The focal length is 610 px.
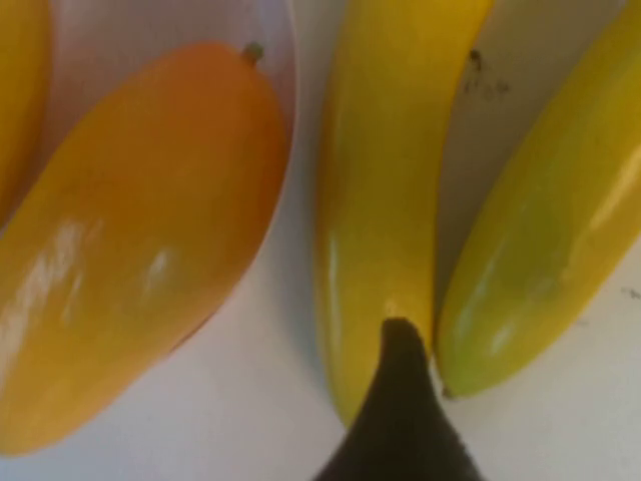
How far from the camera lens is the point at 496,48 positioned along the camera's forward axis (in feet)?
0.652

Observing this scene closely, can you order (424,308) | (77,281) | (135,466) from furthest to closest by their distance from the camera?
(135,466), (424,308), (77,281)

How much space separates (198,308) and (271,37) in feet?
0.321

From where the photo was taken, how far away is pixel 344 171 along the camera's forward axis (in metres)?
0.178

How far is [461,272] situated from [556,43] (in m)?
0.082

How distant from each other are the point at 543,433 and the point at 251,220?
0.122m

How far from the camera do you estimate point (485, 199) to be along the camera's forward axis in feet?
0.665

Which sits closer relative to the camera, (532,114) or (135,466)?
(532,114)

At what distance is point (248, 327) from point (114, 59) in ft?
0.369

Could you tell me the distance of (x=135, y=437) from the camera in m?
0.242

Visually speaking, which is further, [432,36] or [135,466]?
[135,466]

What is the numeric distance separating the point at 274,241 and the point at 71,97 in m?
0.096

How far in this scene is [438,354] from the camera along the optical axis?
7.21 inches

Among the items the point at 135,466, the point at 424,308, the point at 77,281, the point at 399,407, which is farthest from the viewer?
the point at 135,466

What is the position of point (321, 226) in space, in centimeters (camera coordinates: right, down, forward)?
(0.1, -0.8, 18.6)

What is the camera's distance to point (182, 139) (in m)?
0.160

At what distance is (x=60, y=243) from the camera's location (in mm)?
154

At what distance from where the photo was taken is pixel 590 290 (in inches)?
6.66

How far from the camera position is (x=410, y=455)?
0.239 feet

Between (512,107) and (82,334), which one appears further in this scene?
(512,107)

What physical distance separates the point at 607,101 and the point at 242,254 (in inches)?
4.10

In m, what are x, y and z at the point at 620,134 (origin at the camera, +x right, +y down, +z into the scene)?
(0.077, -0.030, 0.156)

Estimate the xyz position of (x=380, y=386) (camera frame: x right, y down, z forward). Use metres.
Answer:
(0.009, 0.020, 0.091)
